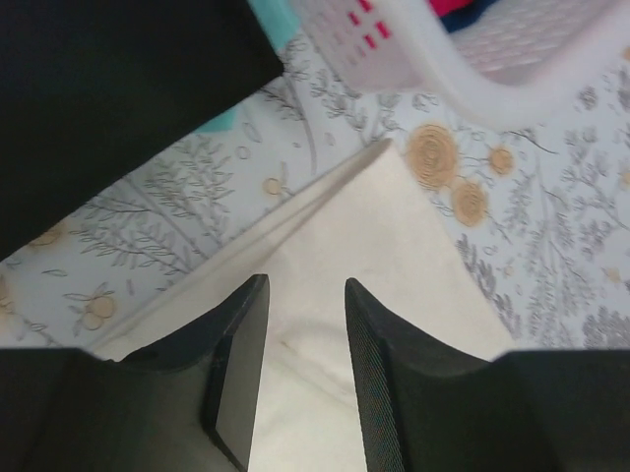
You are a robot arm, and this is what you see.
Estimate the straight-line distance from the gripper tips to the white basket at 506,71.
A) 6.9 cm
B) 10.7 cm
C) 16.4 cm
Answer: B) 10.7 cm
Estimate the left/right move needed to align the gripper with the cream cloth at 364,223.
A) right by 3.3 cm
B) left by 3.3 cm
Answer: A) right by 3.3 cm
How far are the tips of the gripper jaws from the blue cloth at 460,19?
A) 16.6 cm
B) 10.4 cm
Answer: A) 16.6 cm
What's the approach-axis offset to the cream cloth at 364,223 from the fingertips?
A) 11.5 cm
B) 3.6 cm
C) 6.5 cm
Answer: C) 6.5 cm
